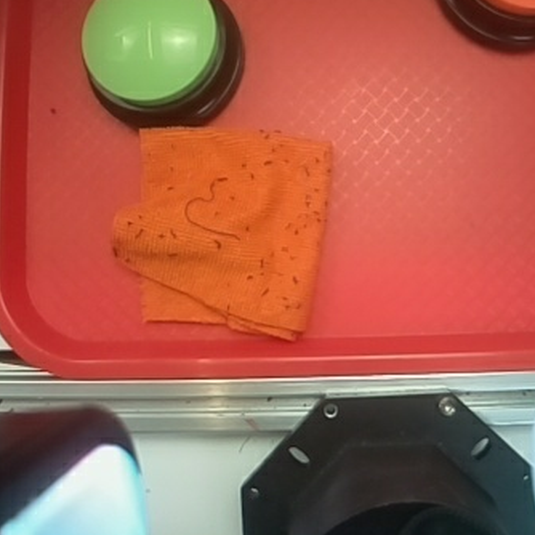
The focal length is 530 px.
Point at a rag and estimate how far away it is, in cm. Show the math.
Position in the image: (228, 229)
Opposite edges: (117, 214), (320, 242)
Span in pixels = √((320 - 117)² + (242 - 214)²) = 205 px
Physical span ≈ 10.0 cm
Depth = focal length · physical span / span in pixels = 530 · 10.0 / 205 = 25.9 cm
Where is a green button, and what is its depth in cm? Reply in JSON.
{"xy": [156, 42], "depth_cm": 25.6}
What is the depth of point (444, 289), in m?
0.286
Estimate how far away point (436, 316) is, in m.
0.285
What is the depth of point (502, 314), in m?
0.286
